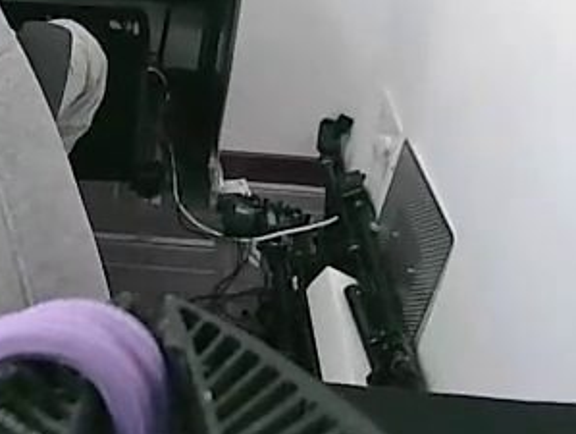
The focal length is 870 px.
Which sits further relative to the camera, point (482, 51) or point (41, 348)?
point (482, 51)

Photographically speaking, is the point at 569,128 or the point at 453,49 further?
the point at 453,49

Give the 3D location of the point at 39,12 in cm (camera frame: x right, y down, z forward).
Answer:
(-49.7, -40.9, 168.9)

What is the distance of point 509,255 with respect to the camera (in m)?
1.114

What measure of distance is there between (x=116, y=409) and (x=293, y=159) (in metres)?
1.878

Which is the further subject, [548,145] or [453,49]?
[453,49]

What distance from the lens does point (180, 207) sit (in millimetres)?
1915

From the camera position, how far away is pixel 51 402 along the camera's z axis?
0.355 feet

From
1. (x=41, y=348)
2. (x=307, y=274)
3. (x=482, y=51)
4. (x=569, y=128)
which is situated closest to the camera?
(x=41, y=348)

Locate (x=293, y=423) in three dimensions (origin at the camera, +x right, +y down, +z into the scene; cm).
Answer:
(0.1, 2.4, 10.5)

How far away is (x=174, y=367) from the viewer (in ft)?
0.408

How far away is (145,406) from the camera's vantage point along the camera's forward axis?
116 millimetres

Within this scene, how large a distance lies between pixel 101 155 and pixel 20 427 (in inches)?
71.17

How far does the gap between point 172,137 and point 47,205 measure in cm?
141.9

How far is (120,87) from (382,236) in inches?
24.92

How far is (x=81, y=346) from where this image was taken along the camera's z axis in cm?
11.2

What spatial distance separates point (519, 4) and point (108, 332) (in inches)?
42.79

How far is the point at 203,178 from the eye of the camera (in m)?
2.009

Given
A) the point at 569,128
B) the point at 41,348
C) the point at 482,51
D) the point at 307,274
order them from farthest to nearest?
the point at 307,274
the point at 482,51
the point at 569,128
the point at 41,348

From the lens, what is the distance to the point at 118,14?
175.5cm

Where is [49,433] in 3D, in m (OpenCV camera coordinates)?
(-0.028, 0.025, 0.103)

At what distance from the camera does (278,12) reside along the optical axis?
5.896 feet

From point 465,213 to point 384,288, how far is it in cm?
26.6
